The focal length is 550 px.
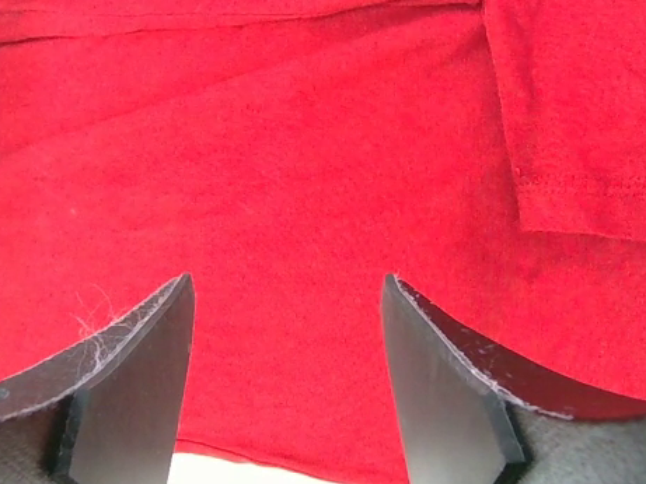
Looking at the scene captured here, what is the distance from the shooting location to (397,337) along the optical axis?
131 millimetres

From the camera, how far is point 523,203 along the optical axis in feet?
0.76

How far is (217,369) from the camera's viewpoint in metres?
0.30

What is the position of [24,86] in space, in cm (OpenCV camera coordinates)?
(-19.7, -10.3, 34.4)

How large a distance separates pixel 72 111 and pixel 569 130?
279 millimetres

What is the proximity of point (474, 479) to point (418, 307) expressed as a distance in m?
0.05

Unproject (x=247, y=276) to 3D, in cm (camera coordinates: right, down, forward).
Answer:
(-4.0, 1.8, 28.9)

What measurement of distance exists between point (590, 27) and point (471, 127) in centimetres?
6.1

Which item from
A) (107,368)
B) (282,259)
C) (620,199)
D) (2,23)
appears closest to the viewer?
(107,368)

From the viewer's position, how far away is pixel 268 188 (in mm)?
282

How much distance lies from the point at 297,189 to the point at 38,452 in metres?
0.22

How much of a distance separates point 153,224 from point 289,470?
152mm

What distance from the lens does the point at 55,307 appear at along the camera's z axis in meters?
0.34

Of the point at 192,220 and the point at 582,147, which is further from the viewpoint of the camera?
the point at 192,220

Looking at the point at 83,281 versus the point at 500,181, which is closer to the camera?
the point at 500,181

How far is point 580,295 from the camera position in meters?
0.23

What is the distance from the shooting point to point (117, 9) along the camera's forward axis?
12.15 inches

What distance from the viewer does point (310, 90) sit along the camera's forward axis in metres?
0.27

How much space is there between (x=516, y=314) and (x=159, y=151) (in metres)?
0.20

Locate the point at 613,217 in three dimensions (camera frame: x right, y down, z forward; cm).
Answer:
(11.4, -1.0, 22.0)

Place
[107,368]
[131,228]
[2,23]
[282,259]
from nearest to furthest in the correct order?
[107,368] → [282,259] → [131,228] → [2,23]

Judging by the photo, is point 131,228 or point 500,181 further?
point 131,228

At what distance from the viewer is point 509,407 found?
0.223ft
